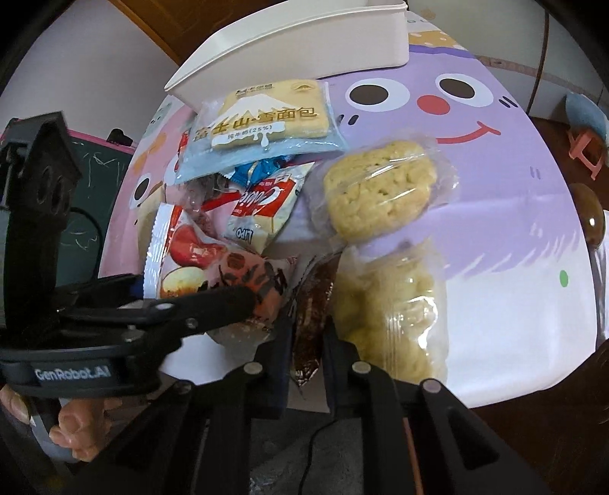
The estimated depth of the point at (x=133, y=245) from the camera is 26.5 centimeters.
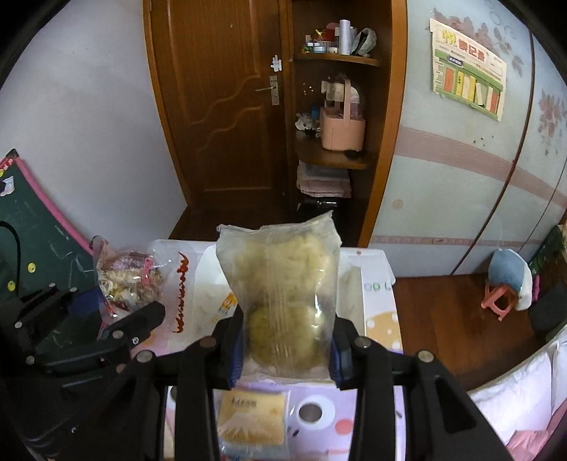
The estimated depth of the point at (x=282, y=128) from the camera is 122.4 centimeters.
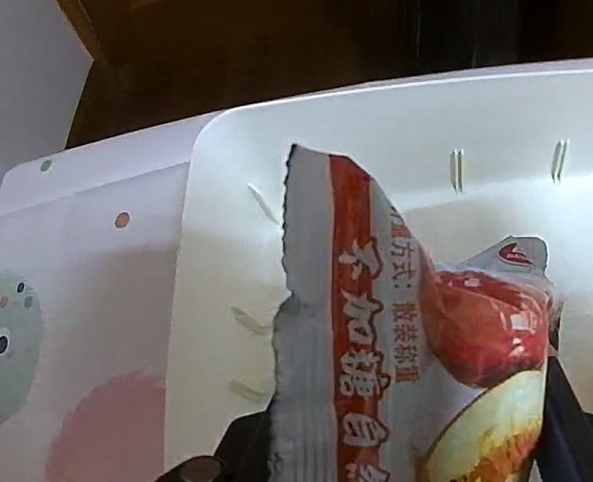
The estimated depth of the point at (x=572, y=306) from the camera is 25.2 centimeters.
